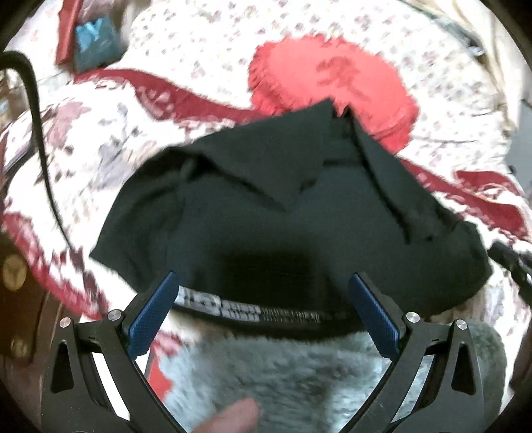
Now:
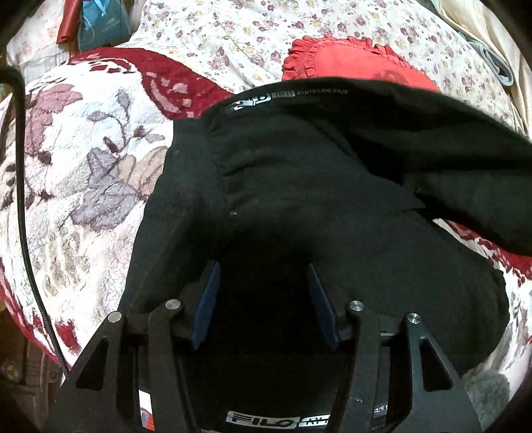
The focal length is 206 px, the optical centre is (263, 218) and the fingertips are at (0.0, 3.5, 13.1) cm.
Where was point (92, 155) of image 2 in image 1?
[102, 148]
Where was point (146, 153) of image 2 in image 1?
[140, 146]
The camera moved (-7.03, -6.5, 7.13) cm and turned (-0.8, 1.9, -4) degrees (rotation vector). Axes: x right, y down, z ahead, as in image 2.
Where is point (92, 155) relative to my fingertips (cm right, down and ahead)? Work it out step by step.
Match in image 1: (102, 148)
Lens distortion: too large to triangulate
Depth ≈ 16.4 cm
Right of the camera ≈ -19.4 cm
Down from the camera ≈ -7.1 cm
From the fingertips = (right, down, depth) − fingertips = (-19.4, -7.1, 16.4) − (0.0, 3.5, 13.1) = (-19.4, -10.6, 3.3) cm
Between the fingers? no
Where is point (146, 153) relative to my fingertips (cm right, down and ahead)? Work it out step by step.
Match in image 1: (140, 146)
Lens distortion: too large to triangulate
Depth ≈ 20.1 cm
Right of the camera ≈ -13.5 cm
Down from the camera ≈ -7.5 cm
From the fingertips = (right, down, depth) − fingertips = (-13.5, -7.5, 20.1) − (0.0, 3.5, 13.1) = (-13.5, -11.0, 7.0) cm
Between the fingers? no
